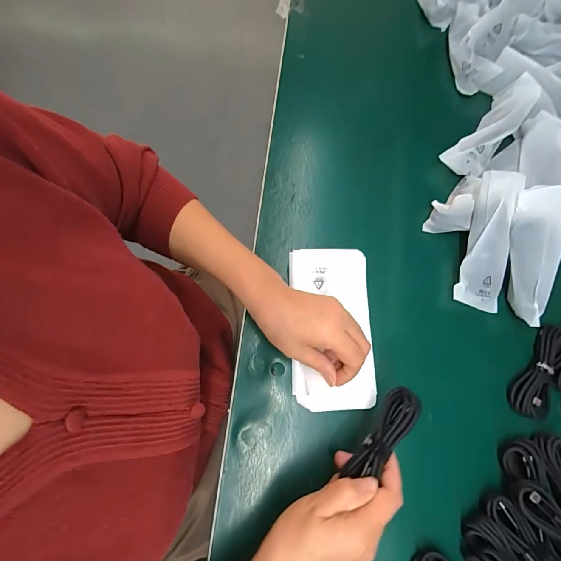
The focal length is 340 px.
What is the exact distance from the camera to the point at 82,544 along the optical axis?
0.595 ft

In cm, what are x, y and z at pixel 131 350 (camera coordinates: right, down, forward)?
(-9.7, 4.6, 22.1)

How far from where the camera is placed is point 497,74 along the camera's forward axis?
1.483ft

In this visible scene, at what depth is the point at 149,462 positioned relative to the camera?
0.222 m

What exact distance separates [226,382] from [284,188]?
247mm

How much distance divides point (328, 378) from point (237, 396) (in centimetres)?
10.5

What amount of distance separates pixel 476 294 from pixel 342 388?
7.54 inches

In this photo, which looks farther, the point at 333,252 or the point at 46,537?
the point at 333,252

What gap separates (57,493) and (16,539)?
22mm

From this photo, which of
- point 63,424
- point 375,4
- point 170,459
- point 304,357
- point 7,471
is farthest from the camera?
point 375,4

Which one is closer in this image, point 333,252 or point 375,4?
point 333,252

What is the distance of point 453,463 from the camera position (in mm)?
410

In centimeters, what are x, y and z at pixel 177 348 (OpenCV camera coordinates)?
(-7.6, 5.1, 24.9)

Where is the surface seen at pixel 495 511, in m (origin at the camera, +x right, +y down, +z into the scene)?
(0.217, 0.234, 0.331)

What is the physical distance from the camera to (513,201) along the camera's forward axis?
37.4cm

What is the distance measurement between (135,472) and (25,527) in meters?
0.059

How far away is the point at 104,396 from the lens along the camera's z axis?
203mm

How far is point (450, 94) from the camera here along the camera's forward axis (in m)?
0.484

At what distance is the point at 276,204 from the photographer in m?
0.425

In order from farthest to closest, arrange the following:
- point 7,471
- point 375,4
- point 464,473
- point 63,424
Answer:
point 375,4
point 464,473
point 63,424
point 7,471

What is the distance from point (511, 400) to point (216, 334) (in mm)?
345

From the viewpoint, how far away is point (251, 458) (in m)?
0.352

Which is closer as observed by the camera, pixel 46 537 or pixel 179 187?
pixel 46 537
